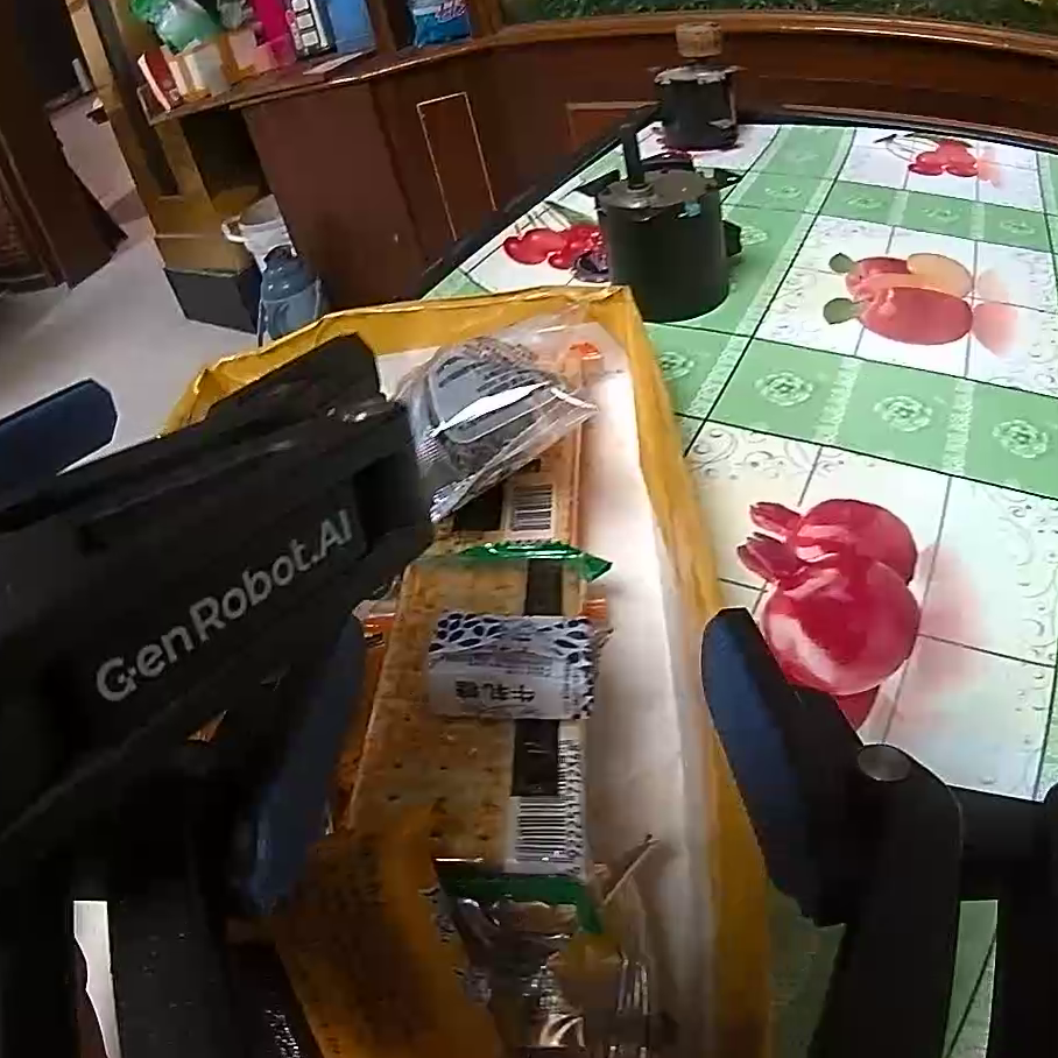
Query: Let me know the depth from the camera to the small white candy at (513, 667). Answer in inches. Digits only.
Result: 5.4
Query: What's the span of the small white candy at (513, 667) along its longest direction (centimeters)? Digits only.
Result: 3.4
